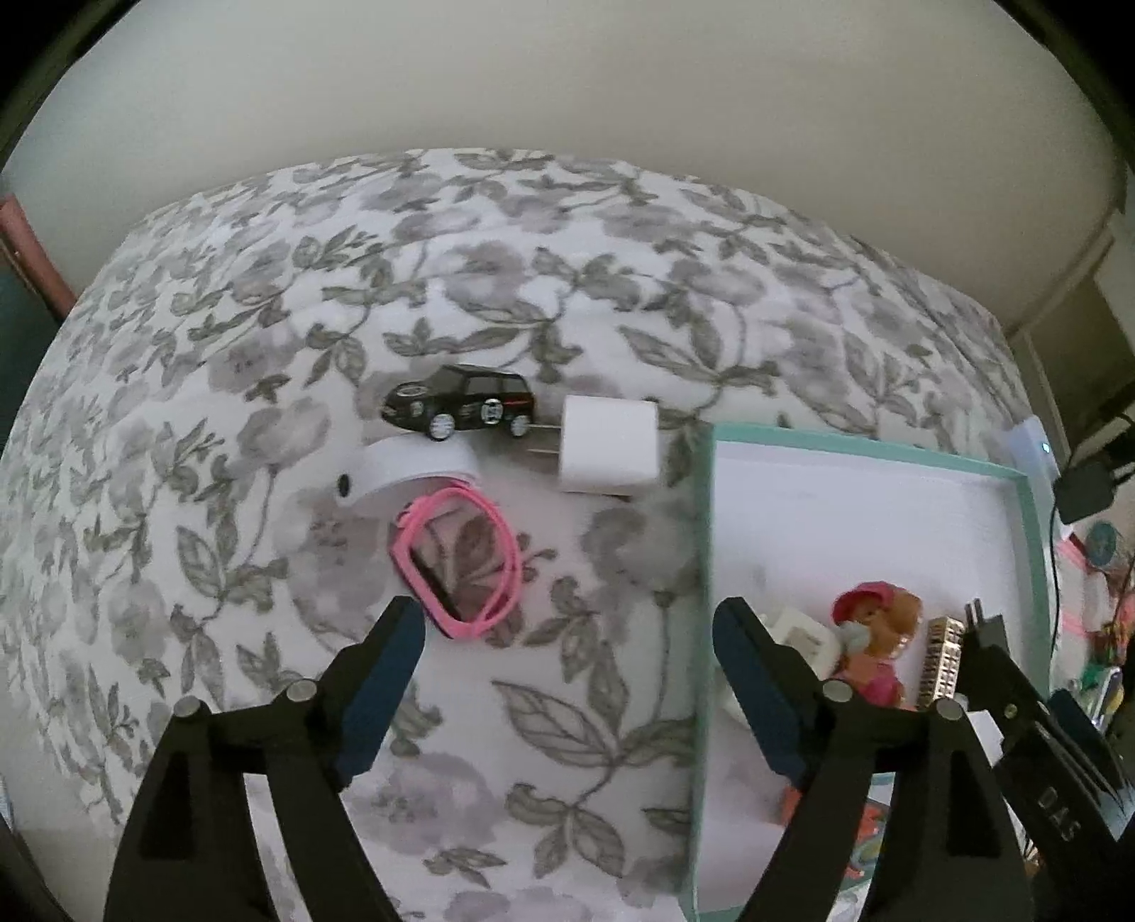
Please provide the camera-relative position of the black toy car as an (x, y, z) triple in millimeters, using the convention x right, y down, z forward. (-41, -32, 169)
